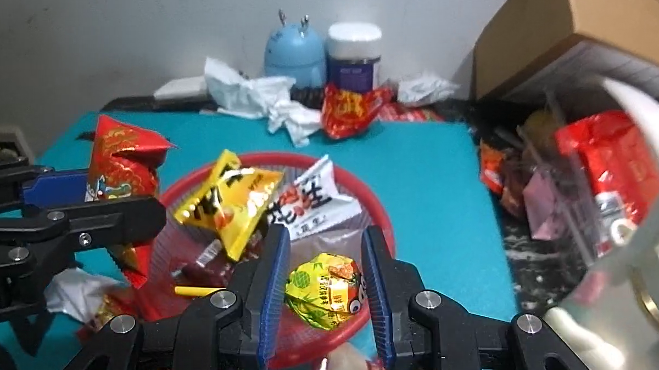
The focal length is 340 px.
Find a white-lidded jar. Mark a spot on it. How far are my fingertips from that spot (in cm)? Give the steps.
Where the fingertips would meet: at (328, 238), depth: about 12.9 cm
White-lidded jar: at (352, 43), depth: about 40.1 cm
Forward = object depth - fingertip depth = 40.1 - 12.9 = 27.2 cm
Right of the fingertips: about 3.2 cm
Down from the fingertips: about -16.2 cm
Total distance = sqrt(forward^2 + right^2 + down^2) = sqrt(27.2^2 + 3.2^2 + (-16.2)^2) = 31.8 cm
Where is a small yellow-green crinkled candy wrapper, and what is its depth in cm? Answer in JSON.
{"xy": [325, 290], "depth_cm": 9.9}
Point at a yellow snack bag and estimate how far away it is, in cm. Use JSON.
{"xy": [233, 196], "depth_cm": 23.3}
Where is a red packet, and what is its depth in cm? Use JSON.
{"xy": [127, 154], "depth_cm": 11.9}
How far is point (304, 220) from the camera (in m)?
0.24
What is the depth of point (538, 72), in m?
0.30
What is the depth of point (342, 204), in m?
0.23
